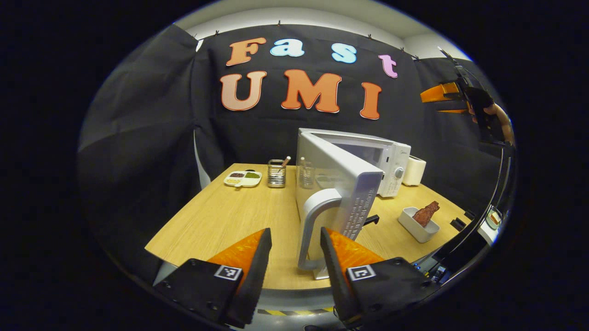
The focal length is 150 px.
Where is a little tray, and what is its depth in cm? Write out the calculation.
Position in the image: (243, 179)
Endpoints: (224, 178), (261, 178)
Size in pixels = 261 - 224 = 37 px
Real size: about 16.6 cm
Distance from the camera = focal length * real size / size in pixels = 150 * 16.6 / 37 = 67.3 cm
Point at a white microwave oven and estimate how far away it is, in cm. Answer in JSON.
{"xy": [391, 161], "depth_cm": 45.4}
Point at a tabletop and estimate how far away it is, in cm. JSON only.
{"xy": [220, 221], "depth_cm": 35.2}
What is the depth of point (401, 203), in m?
0.469
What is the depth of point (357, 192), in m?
0.122
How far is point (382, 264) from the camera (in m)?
0.061
